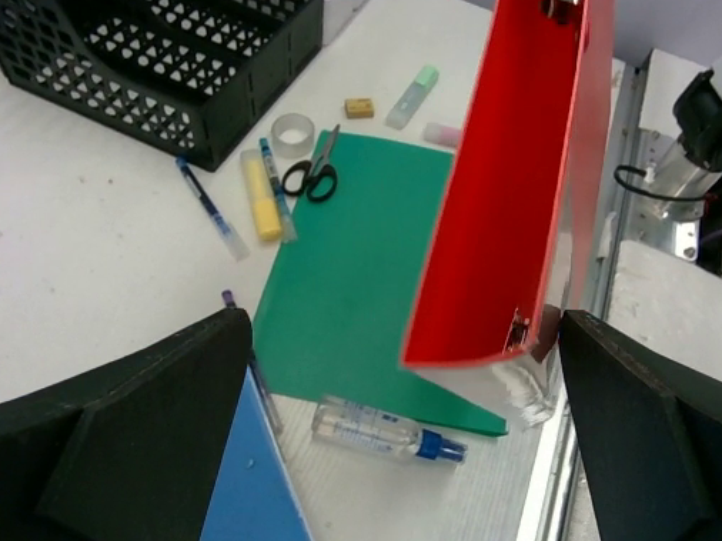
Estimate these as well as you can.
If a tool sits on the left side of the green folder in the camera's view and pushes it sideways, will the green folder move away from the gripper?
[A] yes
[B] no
B
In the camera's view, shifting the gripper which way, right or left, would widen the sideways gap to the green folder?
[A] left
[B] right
B
